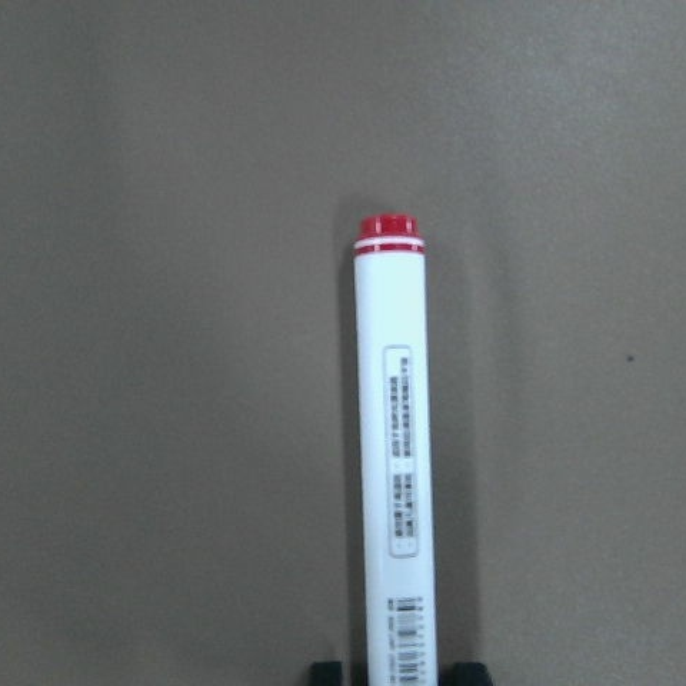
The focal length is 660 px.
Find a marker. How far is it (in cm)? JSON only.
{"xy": [389, 272], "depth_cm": 14.5}
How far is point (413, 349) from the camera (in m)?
0.14
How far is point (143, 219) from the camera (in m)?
0.16
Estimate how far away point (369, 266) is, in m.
0.15
